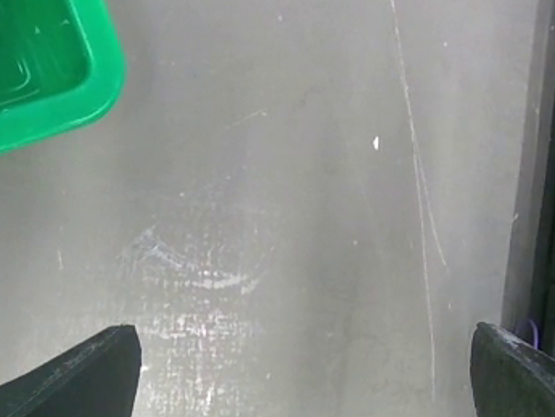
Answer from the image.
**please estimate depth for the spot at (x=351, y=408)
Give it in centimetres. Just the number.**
32.5

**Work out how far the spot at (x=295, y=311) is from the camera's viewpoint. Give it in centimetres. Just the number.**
30.6

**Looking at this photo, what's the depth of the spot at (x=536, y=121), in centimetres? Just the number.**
37.8

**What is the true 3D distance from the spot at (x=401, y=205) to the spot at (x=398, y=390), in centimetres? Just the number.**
10.2

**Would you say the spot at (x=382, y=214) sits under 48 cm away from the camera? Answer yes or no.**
yes

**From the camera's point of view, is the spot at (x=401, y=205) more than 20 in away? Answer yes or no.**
no

